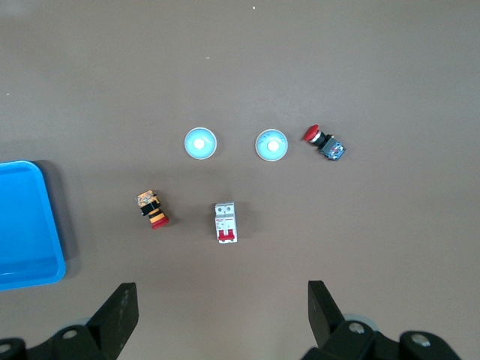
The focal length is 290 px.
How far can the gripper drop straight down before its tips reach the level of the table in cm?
44.2 centimetres
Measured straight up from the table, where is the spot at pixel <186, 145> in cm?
1.8 centimetres
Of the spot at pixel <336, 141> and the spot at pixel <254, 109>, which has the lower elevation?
the spot at pixel <254, 109>
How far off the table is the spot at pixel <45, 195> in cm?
3.1 centimetres
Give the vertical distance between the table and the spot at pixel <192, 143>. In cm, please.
2.5 centimetres
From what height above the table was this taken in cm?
59.4 centimetres
